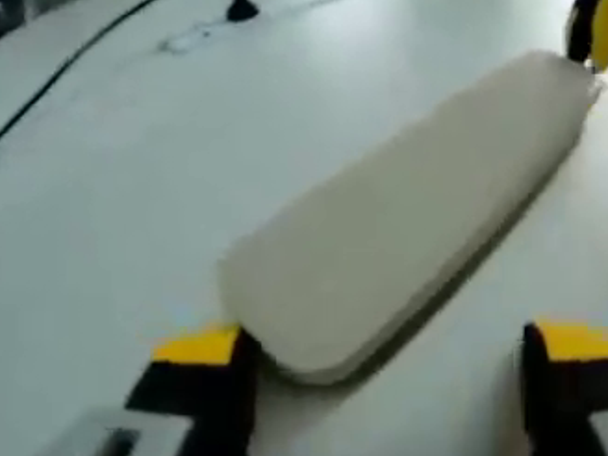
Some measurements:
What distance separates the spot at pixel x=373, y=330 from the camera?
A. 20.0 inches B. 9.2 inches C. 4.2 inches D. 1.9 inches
C
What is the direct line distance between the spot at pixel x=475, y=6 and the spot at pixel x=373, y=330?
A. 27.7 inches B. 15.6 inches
B
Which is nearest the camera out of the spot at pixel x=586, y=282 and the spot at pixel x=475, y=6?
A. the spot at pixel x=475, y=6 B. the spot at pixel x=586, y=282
B
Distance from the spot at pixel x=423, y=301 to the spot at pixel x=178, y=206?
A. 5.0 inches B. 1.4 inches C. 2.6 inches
A
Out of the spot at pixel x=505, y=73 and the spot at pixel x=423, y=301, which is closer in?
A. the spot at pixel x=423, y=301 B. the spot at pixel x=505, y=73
A
